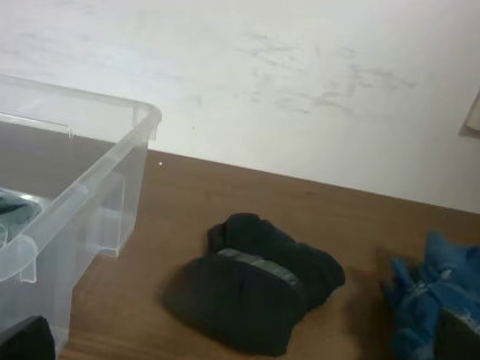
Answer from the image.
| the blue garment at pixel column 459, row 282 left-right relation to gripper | Right |
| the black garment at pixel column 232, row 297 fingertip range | 20.8 cm |
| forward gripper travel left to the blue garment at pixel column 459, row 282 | 21.1 cm |
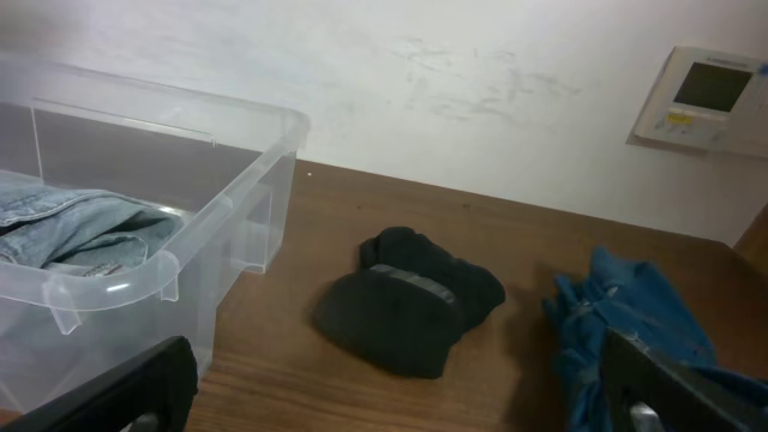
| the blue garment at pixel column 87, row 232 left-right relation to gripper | Left |
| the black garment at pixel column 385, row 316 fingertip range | 20.8 cm |
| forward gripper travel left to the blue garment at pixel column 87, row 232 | 22.4 cm |
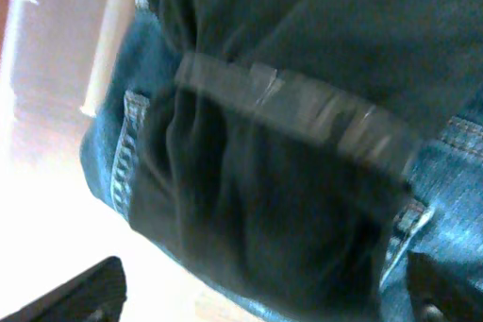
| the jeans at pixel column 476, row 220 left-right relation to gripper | Right |
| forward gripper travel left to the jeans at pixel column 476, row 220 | 2.3 cm |
